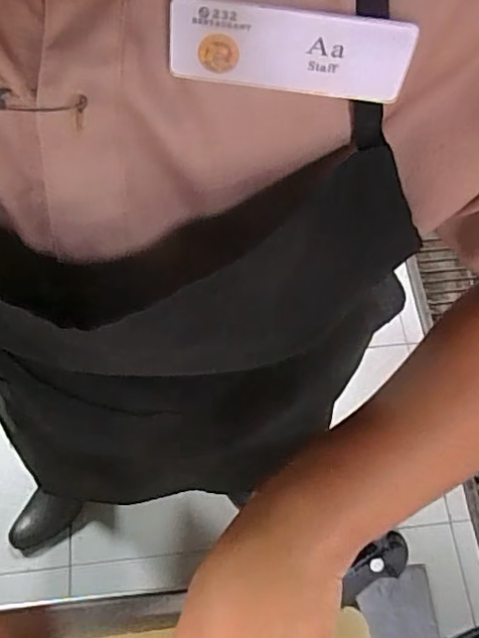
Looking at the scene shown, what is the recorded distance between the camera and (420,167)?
8.66 inches

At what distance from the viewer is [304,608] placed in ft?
0.890

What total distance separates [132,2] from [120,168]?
0.182 ft

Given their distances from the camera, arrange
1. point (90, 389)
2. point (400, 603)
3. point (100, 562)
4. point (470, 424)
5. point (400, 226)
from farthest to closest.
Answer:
point (100, 562) → point (400, 603) → point (90, 389) → point (470, 424) → point (400, 226)

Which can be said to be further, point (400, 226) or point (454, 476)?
point (454, 476)

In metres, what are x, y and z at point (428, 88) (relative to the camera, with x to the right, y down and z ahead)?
(0.066, -0.081, 0.194)

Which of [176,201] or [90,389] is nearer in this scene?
[176,201]

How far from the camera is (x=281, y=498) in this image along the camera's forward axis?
29.4cm

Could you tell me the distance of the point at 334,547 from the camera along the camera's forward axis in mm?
278

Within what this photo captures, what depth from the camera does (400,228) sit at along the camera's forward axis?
0.231 m

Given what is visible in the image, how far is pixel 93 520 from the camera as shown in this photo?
1.256 m

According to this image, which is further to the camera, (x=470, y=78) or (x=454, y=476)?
(x=454, y=476)

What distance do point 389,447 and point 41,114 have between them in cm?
21.8

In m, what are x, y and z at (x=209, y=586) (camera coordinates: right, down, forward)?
(-0.015, 0.132, 0.287)

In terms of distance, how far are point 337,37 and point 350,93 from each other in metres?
0.019

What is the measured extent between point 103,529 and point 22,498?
0.201m

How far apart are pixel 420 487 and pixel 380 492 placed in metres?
0.020

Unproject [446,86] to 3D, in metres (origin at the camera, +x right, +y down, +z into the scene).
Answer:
(0.072, -0.081, 0.192)

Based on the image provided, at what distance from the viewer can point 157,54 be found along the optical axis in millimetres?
184

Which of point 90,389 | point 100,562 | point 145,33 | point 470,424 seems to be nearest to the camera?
point 145,33

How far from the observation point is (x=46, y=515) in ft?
3.956

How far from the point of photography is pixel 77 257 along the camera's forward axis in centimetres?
22.3
